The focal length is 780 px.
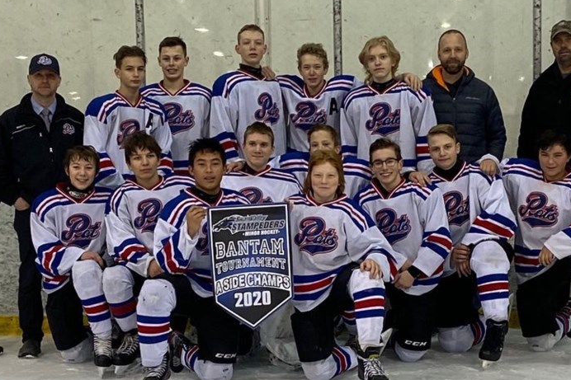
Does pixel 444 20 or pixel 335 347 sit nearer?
pixel 335 347

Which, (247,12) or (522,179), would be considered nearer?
(522,179)

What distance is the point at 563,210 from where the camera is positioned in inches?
145

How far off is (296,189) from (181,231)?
0.60 meters

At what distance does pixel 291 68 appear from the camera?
4810mm

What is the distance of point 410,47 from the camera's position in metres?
4.79

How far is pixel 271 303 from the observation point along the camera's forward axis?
309cm

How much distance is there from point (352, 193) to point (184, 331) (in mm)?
1048

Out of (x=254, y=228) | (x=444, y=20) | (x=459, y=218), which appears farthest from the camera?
(x=444, y=20)

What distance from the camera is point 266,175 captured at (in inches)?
136

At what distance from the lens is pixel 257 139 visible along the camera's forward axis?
341 centimetres

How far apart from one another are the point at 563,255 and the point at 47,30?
126 inches

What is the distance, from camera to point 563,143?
3.68 m

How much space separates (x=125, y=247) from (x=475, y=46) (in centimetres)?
257

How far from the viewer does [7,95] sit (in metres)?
4.72

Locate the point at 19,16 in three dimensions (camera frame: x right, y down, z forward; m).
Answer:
(-1.62, -1.06, 4.70)

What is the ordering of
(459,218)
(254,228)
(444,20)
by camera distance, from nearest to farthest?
1. (254,228)
2. (459,218)
3. (444,20)

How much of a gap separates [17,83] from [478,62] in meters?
2.80

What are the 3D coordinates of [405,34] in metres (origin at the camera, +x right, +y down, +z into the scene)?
(0.72, -0.94, 4.78)

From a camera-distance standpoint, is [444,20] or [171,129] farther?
[444,20]

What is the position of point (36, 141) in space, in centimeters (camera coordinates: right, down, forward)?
(-123, -24, 382)

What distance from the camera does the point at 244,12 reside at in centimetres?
477

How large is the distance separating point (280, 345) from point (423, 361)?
2.22 feet
